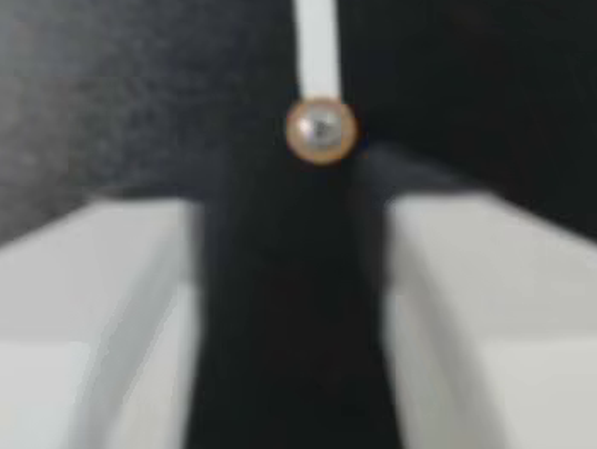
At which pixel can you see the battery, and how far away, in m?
[321, 130], 0.231 m

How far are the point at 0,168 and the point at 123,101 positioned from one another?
3.6 centimetres

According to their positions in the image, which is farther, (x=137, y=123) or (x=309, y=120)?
(x=137, y=123)

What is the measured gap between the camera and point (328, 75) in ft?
0.908

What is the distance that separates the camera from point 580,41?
27.3 cm

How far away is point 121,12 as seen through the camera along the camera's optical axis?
10.91 inches

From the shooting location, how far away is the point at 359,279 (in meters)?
0.278

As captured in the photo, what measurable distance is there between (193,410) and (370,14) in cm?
11.1

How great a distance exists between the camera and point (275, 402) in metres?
0.282

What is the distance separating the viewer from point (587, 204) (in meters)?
0.275

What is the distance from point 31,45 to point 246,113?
0.058 m

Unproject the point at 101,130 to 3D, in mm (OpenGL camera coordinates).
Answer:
(-51, 24, -279)

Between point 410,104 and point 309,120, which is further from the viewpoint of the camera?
point 410,104

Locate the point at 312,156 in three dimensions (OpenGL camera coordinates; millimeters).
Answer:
(3, 15, -231)

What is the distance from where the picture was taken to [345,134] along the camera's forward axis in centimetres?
23.2

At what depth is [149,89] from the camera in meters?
0.278

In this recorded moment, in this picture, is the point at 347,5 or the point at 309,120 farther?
the point at 347,5

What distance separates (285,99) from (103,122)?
0.156ft
